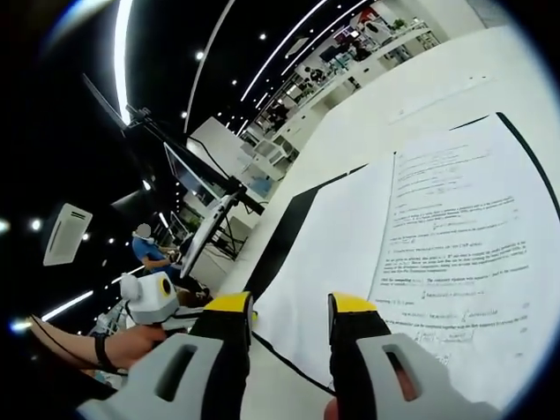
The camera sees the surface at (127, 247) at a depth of 3951mm.
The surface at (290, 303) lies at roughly 219mm from the camera.
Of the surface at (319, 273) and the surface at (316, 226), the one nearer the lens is the surface at (319, 273).
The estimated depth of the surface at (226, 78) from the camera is 3600mm.
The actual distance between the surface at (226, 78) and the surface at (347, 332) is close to 4996mm.
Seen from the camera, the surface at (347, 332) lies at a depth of 66mm.
